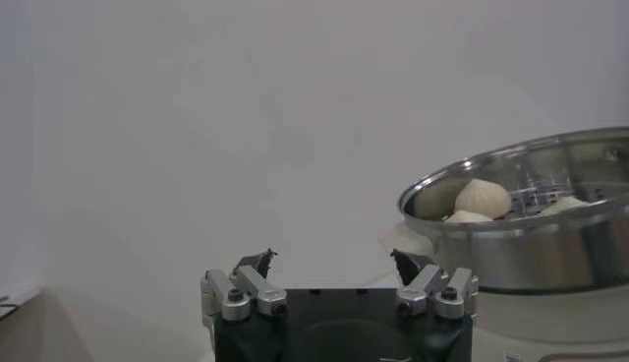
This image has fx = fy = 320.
Operator: I wonder if the spot at pixel <20, 304> is further away from the camera than the spot at pixel <57, 315>. Reply YES or NO.
Robot: NO
Operator: Could you tell me how far apart the spot at pixel <208, 85> and the spot at pixel <524, 88> really are?
Robot: The distance is about 648mm.
Operator: In this picture, how far from the camera is the spot at pixel <205, 42>?
Robot: Depth: 593mm.
Operator: Need the farther of the spot at pixel <152, 54> and the spot at pixel <524, 88> from the camera.
Robot: The farther one is the spot at pixel <524, 88>.
Operator: camera to the spot at pixel <208, 85> distance pls
Robot: Roughly 606mm.
